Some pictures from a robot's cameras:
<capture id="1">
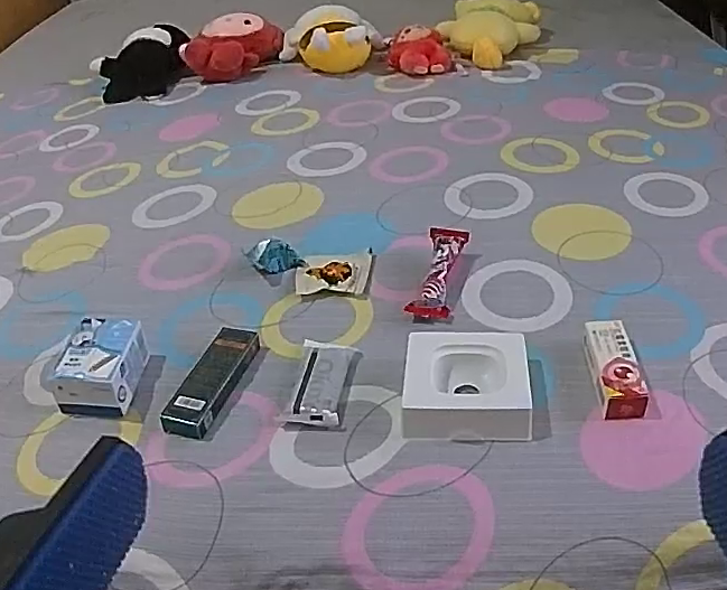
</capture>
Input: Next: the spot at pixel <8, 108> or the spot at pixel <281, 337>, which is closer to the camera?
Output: Checking the spot at pixel <8, 108> against the spot at pixel <281, 337>, the one with less depth is the spot at pixel <281, 337>.
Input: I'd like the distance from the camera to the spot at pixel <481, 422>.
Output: As far as I can tell, the spot at pixel <481, 422> is 490 millimeters from the camera.
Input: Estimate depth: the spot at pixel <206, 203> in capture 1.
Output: The range from the camera to the spot at pixel <206, 203> in capture 1 is 836 millimeters.
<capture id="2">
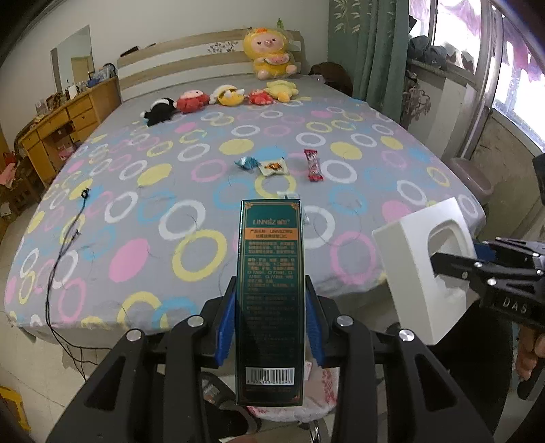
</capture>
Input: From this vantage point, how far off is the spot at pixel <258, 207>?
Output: Relative to the camera, the spot at pixel <258, 207> sits at a depth of 116 millimeters.
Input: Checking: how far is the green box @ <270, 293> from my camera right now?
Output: The picture puts the green box @ <270, 293> at a depth of 100 millimeters.
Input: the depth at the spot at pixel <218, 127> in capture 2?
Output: From where the picture was taken, the spot at pixel <218, 127> in capture 2 is about 729 millimeters away.
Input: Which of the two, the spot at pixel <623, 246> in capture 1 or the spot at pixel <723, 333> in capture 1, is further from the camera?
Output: Seen from the camera, of the spot at pixel <623, 246> in capture 1 and the spot at pixel <723, 333> in capture 1 the further one is the spot at pixel <623, 246> in capture 1.
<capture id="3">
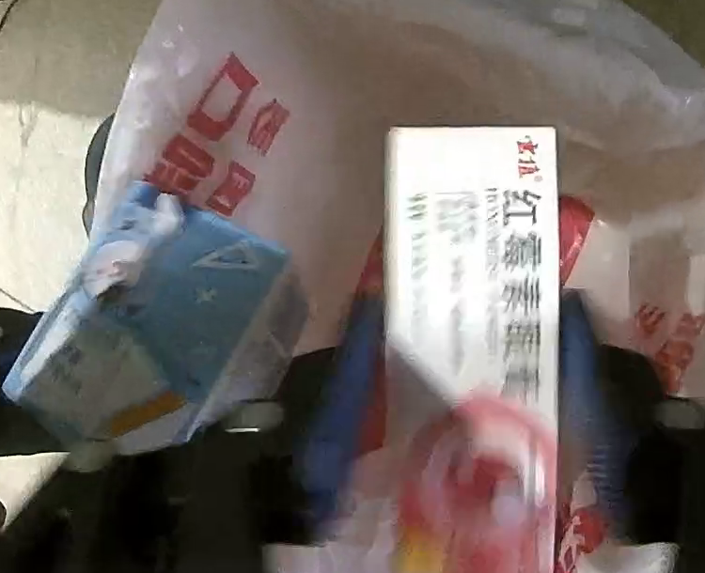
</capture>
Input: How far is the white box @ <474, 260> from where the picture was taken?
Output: The picture puts the white box @ <474, 260> at a depth of 99 millimeters.
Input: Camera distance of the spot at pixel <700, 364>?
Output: The picture puts the spot at pixel <700, 364> at a depth of 173 millimeters.
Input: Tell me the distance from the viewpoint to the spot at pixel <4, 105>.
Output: Along the camera's viewing axis, the spot at pixel <4, 105> is 609 millimeters out.
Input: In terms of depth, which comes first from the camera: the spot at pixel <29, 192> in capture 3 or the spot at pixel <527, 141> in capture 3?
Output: Of the two, the spot at pixel <29, 192> in capture 3 and the spot at pixel <527, 141> in capture 3, the one nearest the camera is the spot at pixel <527, 141> in capture 3.
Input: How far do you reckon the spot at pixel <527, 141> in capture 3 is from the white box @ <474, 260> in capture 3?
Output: The white box @ <474, 260> in capture 3 lies at a distance from the spot at pixel <527, 141> in capture 3 of about 24 millimeters.
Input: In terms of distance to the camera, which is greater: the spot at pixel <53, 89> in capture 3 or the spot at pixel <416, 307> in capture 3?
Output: For the spot at pixel <53, 89> in capture 3 versus the spot at pixel <416, 307> in capture 3, the deeper object is the spot at pixel <53, 89> in capture 3.
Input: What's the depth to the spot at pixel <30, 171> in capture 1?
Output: The estimated depth of the spot at pixel <30, 171> in capture 1 from the camera is 981 millimeters.
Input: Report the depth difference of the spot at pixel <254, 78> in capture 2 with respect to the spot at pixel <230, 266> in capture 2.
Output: The distance from the camera to the spot at pixel <254, 78> in capture 2 minus the distance to the spot at pixel <230, 266> in capture 2 comes out to 1103 millimeters.
